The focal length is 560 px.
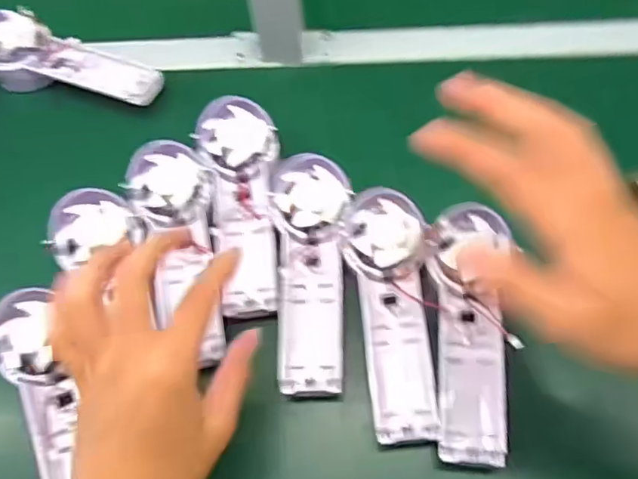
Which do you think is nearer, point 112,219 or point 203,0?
point 112,219

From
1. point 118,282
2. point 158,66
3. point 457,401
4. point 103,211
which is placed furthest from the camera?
point 158,66

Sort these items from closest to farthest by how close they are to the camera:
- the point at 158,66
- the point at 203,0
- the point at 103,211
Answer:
the point at 103,211, the point at 158,66, the point at 203,0

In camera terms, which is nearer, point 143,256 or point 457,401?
point 143,256

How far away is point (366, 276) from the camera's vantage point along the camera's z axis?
422 mm

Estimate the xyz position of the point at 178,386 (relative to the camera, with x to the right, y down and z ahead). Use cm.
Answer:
(-7.4, 7.8, 30.2)

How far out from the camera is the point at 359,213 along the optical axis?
426 millimetres

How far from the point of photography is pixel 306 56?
1.793 feet

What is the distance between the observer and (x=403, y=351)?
40.3 cm

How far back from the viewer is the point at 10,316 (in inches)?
16.06

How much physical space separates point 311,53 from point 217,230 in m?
0.212

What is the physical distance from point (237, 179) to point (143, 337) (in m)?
0.196

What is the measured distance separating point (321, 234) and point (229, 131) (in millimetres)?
115

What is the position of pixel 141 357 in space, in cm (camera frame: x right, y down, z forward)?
(-9.2, 6.2, 30.0)

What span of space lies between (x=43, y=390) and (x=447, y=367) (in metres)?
0.279

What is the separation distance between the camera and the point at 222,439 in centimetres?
31.8

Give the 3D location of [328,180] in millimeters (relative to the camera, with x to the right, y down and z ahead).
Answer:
(7, -46, 439)

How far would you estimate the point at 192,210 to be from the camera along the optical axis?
0.454 meters

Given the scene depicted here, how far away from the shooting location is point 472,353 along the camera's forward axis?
39.1cm

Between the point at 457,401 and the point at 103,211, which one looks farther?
the point at 103,211

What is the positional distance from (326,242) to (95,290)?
178mm

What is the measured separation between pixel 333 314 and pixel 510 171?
189mm

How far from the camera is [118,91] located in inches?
20.04
